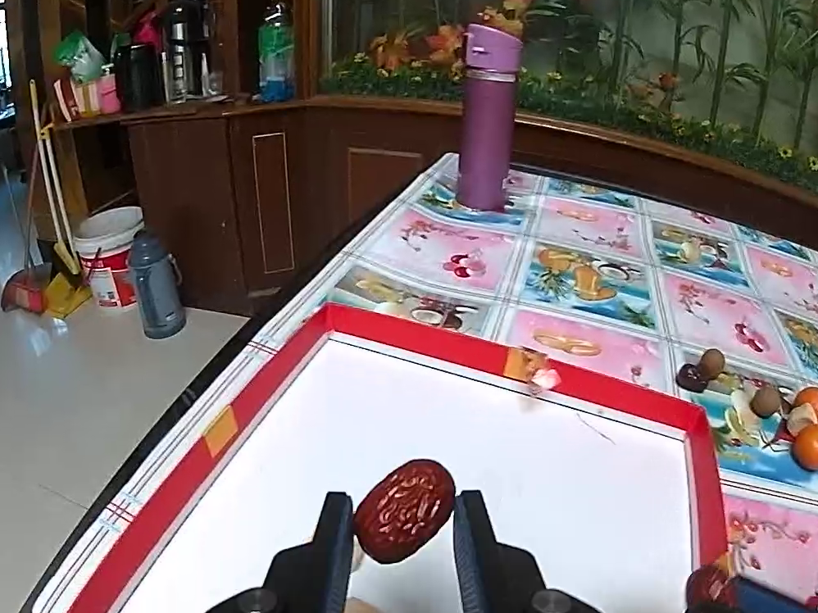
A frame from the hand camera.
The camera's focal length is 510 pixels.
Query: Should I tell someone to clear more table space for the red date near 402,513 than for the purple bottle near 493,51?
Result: no
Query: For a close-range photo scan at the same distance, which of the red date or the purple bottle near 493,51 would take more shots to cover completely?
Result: the purple bottle
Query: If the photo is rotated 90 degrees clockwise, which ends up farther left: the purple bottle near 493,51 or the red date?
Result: the red date
